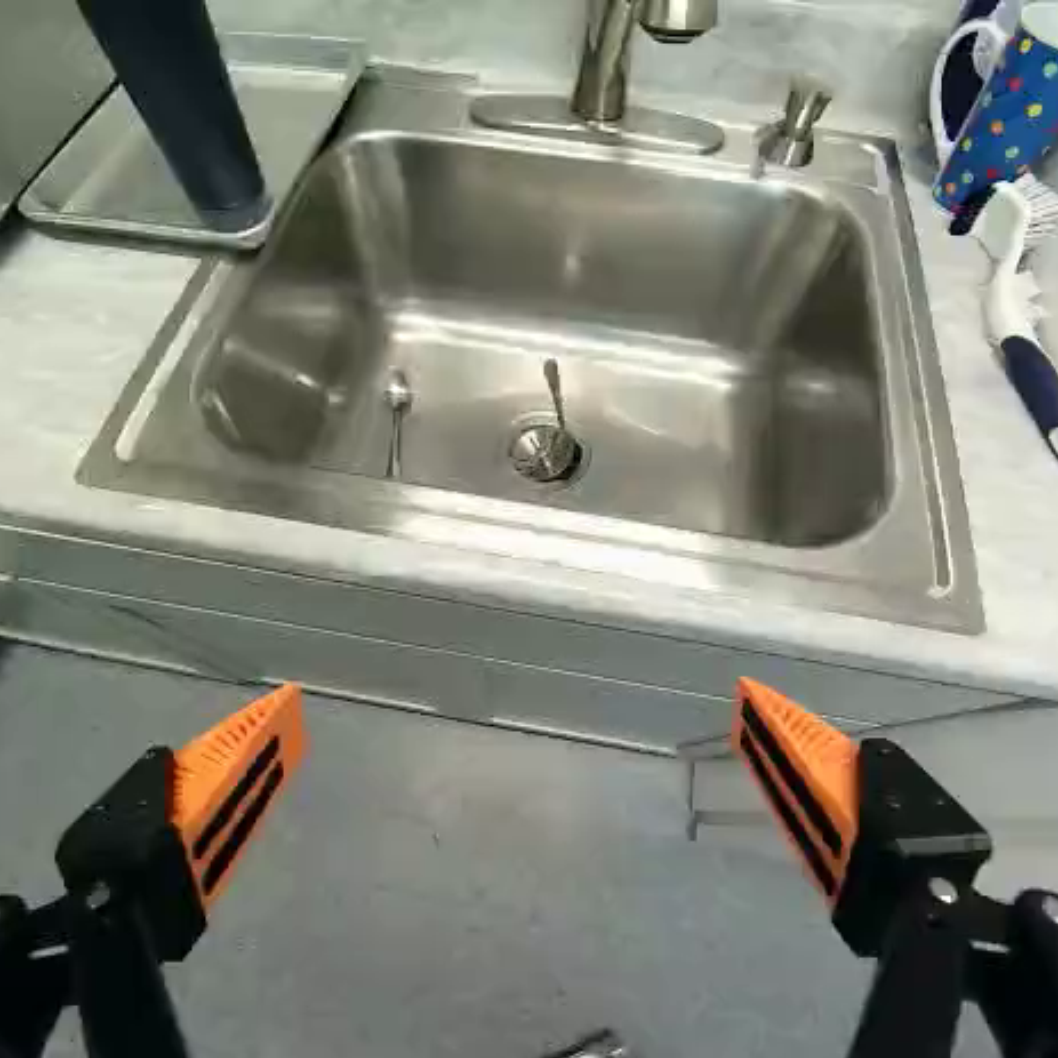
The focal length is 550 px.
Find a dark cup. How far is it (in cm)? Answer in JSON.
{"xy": [177, 103], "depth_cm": 41.9}
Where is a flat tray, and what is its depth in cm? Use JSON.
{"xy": [302, 113], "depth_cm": 56.4}
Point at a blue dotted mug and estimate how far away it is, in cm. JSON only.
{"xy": [1036, 103], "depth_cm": 42.1}
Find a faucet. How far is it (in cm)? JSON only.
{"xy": [604, 65], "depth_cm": 49.1}
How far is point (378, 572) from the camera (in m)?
0.374
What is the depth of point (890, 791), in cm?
12.2
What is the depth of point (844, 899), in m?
0.120
